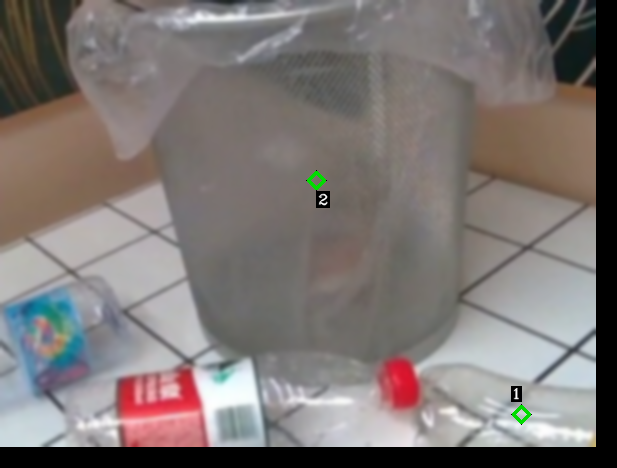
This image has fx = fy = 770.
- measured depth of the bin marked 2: 484 millimeters.
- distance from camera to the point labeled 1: 468 millimeters.
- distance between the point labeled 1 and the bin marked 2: 181 millimeters.
